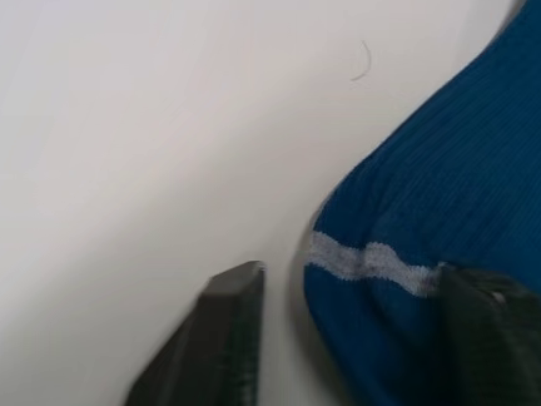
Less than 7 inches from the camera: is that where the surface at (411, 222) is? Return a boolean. true
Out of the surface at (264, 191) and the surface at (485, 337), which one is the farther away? the surface at (264, 191)
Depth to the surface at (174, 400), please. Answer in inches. approximately 2.4 inches
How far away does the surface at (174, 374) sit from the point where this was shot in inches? approximately 2.6 inches
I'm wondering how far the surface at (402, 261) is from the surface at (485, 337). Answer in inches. approximately 1.1 inches
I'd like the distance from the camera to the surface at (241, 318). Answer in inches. approximately 2.9 inches
